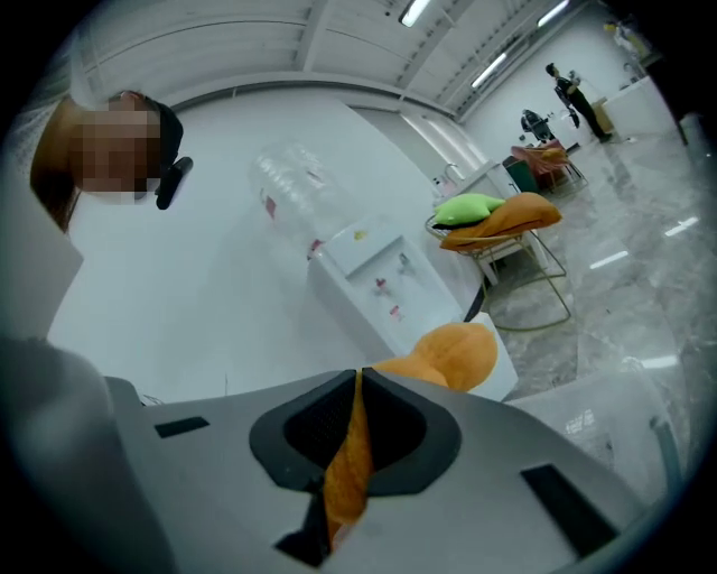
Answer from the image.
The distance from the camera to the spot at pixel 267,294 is 60cm.
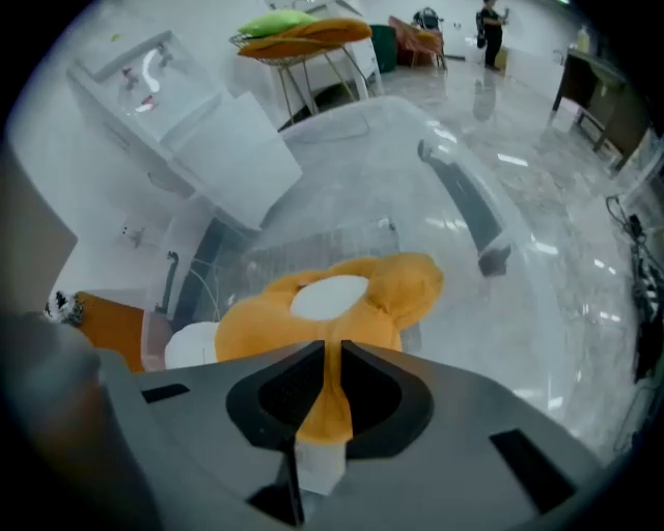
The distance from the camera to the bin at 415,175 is 45cm.
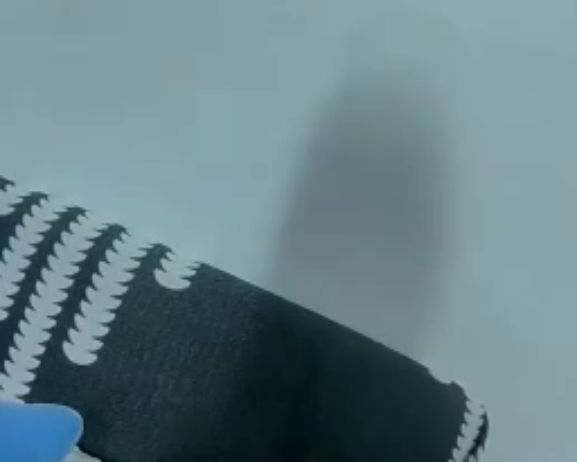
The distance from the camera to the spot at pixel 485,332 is 49cm.
